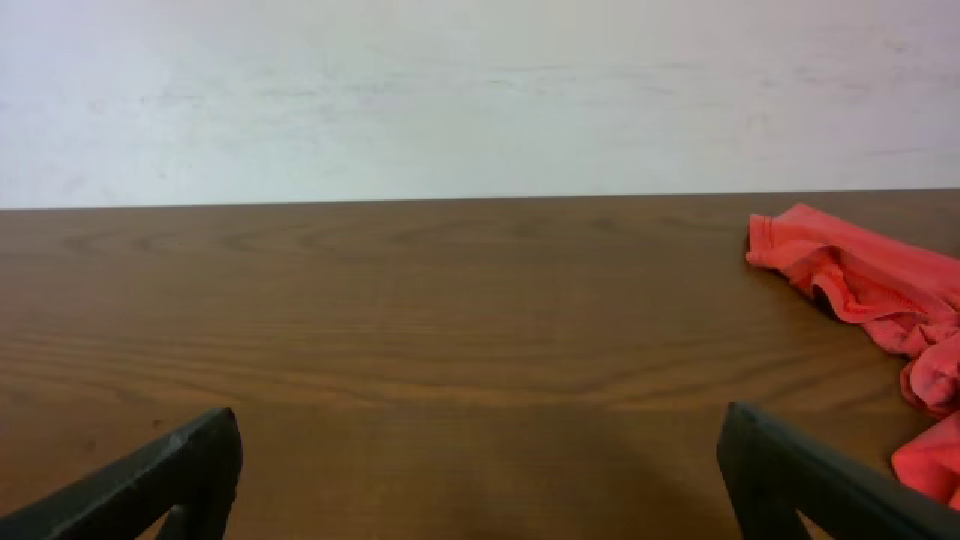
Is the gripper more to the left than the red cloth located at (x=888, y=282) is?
yes
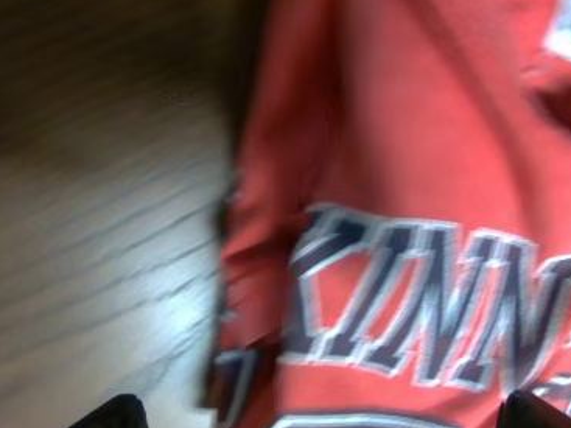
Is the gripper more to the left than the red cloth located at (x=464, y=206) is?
yes
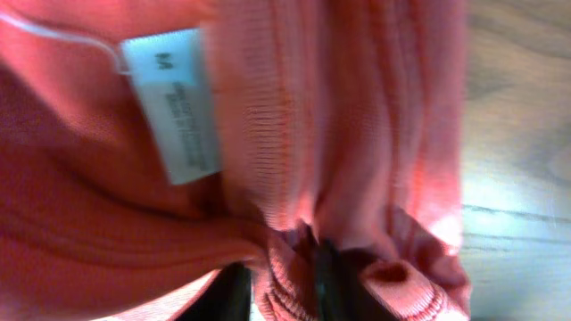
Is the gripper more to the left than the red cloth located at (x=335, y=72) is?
yes
